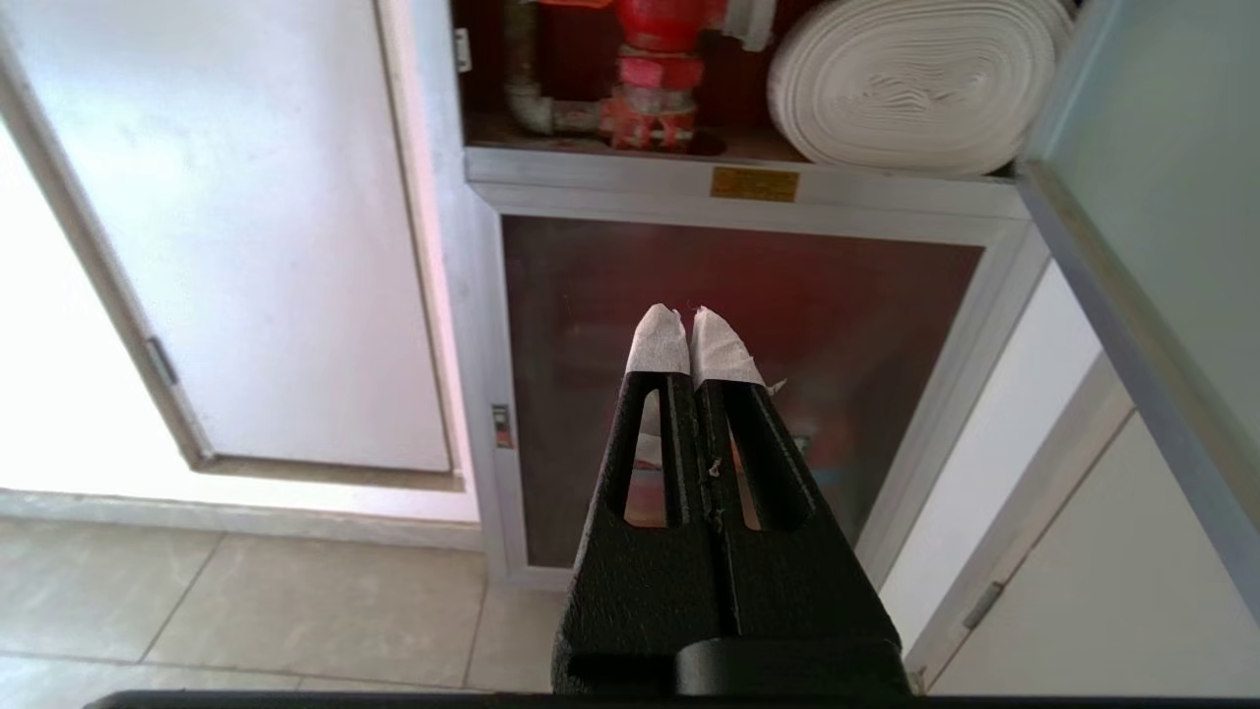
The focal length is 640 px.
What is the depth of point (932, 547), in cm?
96.7
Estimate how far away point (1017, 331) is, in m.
0.777
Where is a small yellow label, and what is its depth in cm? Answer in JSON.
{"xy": [741, 183], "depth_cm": 68.5}
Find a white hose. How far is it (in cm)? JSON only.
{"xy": [908, 77], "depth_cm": 65.3}
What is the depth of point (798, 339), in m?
0.815
